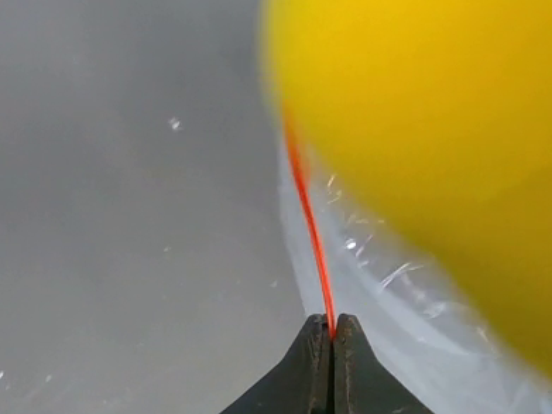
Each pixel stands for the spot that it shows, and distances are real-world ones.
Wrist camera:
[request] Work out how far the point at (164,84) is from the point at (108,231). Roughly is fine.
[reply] 9 centimetres
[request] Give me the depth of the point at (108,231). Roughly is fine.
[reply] 30 centimetres
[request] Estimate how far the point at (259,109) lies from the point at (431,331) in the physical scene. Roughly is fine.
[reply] 17 centimetres
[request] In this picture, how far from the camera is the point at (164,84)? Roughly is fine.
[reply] 32 centimetres
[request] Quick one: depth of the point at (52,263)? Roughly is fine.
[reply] 29 centimetres
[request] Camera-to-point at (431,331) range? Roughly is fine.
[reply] 23 centimetres
